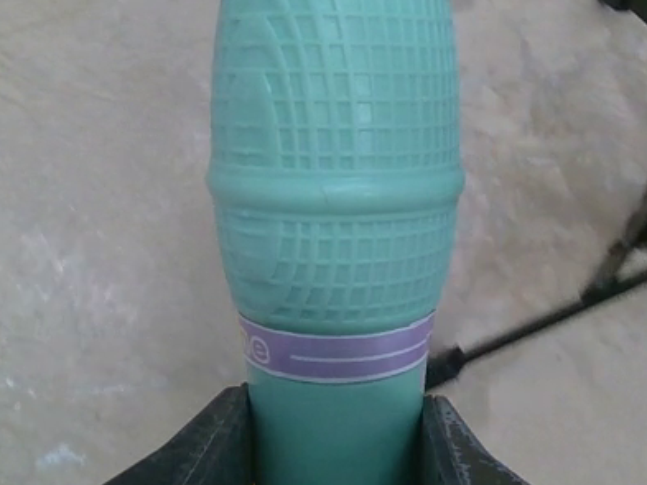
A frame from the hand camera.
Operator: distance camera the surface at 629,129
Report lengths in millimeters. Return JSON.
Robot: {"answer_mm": 253}
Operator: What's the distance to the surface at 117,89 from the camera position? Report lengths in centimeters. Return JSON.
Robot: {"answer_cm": 22.0}
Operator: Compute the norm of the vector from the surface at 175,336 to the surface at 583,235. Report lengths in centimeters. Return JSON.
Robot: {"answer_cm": 14.2}
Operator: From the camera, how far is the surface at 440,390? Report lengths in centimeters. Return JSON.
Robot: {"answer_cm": 22.7}
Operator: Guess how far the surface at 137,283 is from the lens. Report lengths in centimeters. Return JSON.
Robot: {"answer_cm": 21.3}
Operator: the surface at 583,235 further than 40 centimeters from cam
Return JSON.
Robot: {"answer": false}
